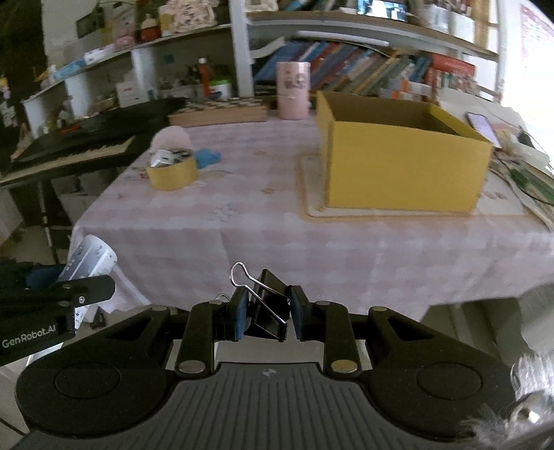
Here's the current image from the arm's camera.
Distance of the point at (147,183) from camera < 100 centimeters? Yes.
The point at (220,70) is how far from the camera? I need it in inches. 34.5 inches.
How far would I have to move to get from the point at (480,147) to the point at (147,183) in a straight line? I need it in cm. 53.0 centimeters.
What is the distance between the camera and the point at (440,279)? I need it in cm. 33.8 centimeters.
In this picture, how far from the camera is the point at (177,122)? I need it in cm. 66.9 centimeters.
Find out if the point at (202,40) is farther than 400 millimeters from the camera Yes.
